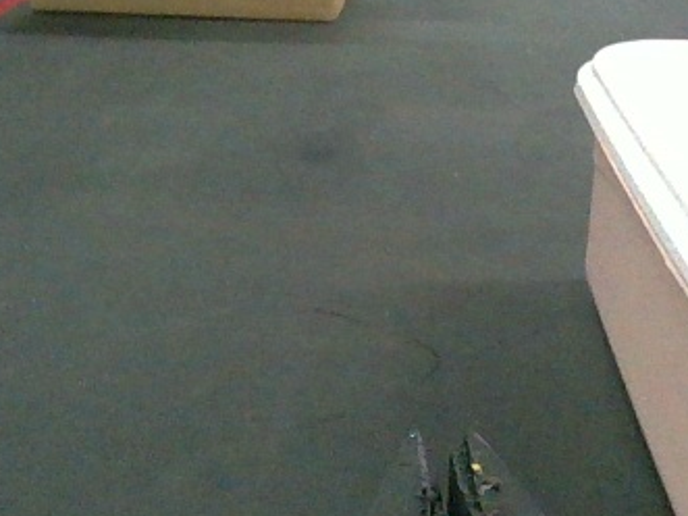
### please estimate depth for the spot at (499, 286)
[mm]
566 mm

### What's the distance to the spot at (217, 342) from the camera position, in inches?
20.1 in

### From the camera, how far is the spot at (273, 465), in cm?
41.7 cm

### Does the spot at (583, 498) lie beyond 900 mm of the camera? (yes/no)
no

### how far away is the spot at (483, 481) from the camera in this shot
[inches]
3.4 in

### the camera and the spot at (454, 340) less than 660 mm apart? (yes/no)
yes

